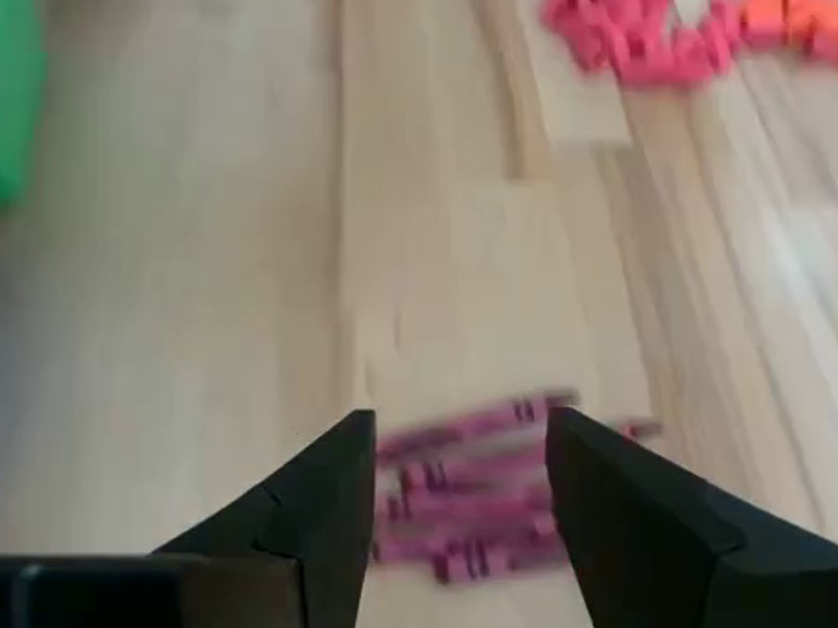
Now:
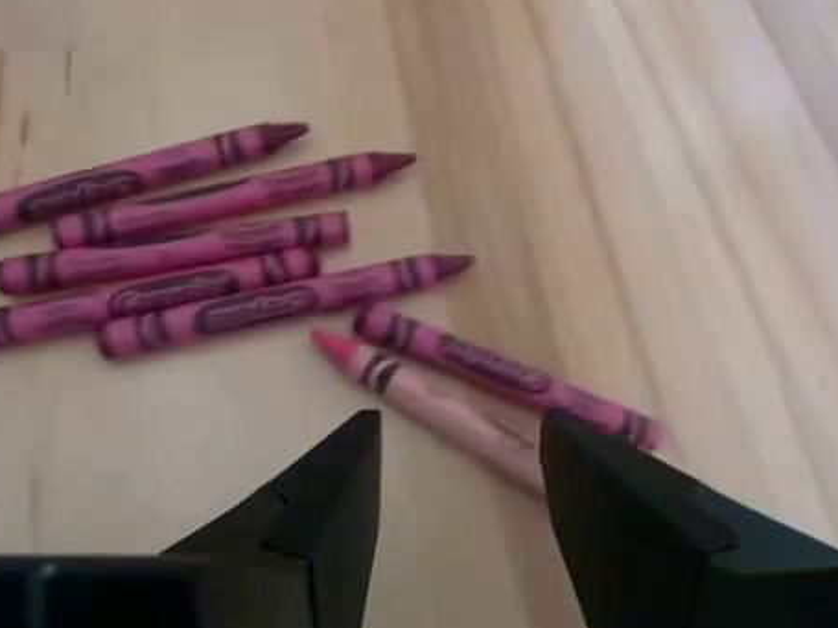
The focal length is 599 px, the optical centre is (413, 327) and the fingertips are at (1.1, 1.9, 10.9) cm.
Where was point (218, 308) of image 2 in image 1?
[522, 551]
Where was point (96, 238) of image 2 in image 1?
[434, 484]
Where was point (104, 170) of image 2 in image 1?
[438, 427]
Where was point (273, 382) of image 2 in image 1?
[553, 607]
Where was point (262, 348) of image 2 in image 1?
[545, 583]
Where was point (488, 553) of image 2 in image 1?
out of view
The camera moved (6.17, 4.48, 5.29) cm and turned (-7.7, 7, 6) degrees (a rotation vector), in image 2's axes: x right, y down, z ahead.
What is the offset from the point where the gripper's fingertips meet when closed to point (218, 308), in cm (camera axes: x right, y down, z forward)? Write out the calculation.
In image 1: (522, 551)
Lens distortion: small
Corrected for the turn = (522, 551) rotated by (7.7, -7, -6) degrees = (462, 452)
Disparity in x = 462 - 218 = 244 px
Pixels from centre = 462 - 413 = 49 px
Depth = (focal length · move right - pixels from centre · move ahead) / disparity = (599 · 6.17 - 49 · 5.29) / 244 = (3695.83 - 259.21) / 244 = 3436.62 / 244 = 14.1 cm
Right of the camera = (x - centre x) · depth / focal length = (218 - 413) · 14.1 / 599 = -4.6 cm
Down from the camera = (y - centre y) · depth / focal length = (308 - 327) · 14.1 / 599 = -0.4 cm
Offset = (right, down, depth) - fingertips = (-4.6, -0.4, 14.1) - (1.1, 1.9, 10.9) = (-5.7, -2.3, 3.2) cm
Would closing now pinch that exact spot? no
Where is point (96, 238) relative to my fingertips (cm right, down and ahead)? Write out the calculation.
In image 1: (434, 484)
Lens distortion: small
Corrected for the turn = (434, 484) rotated by (7.7, -7, -6) degrees = (373, 401)
Disparity in x = 373 - 96 = 277 px
Pixels from centre = 373 - 413 = -40 px
Depth = (focal length · move right - pixels from centre · move ahead) / disparity = (599 · 6.17 - (-40) · 5.29) / 277 = (3695.83 - (-211.6)) / 277 = 3907.43 / 277 = 14.1 cm
Right of the camera = (x - centre x) · depth / focal length = (96 - 413) · 14.1 / 599 = -7.5 cm
Down from the camera = (y - centre y) · depth / focal length = (238 - 327) · 14.1 / 599 = -2.1 cm
Offset = (right, down, depth) - fingertips = (-7.5, -2.1, 14.1) - (1.1, 1.9, 10.9) = (-8.6, -4.0, 3.2) cm
Would closing now pinch that exact spot? no
